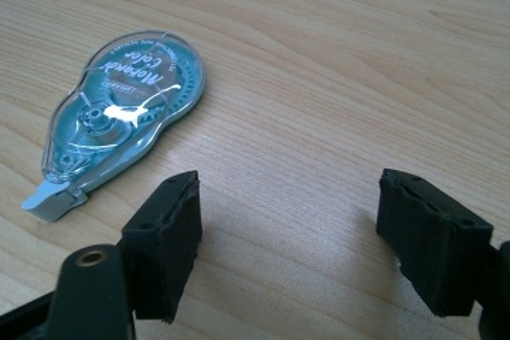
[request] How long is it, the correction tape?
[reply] 3.3 inches
